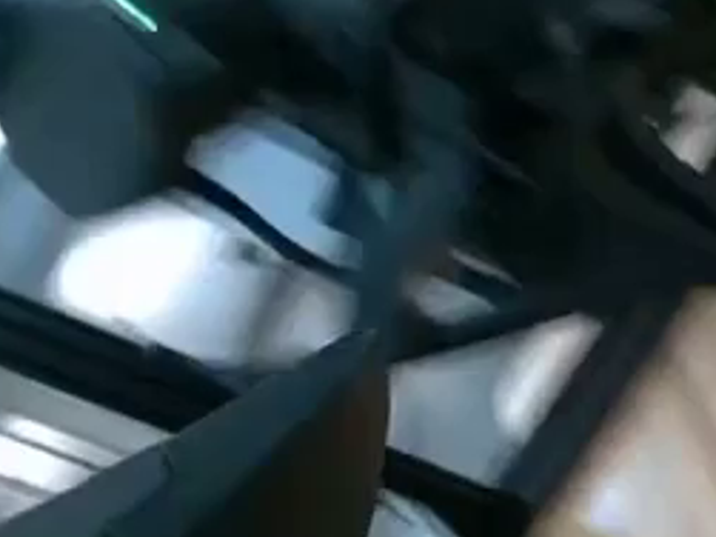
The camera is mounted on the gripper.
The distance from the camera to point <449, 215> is 25.9 cm.
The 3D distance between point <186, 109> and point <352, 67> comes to 5.6 cm.
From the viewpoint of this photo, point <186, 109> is 26.6 cm away.
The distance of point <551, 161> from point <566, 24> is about 5.2 cm.
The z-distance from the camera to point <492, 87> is 28.5 cm.
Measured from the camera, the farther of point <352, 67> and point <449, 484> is point <449, 484>.
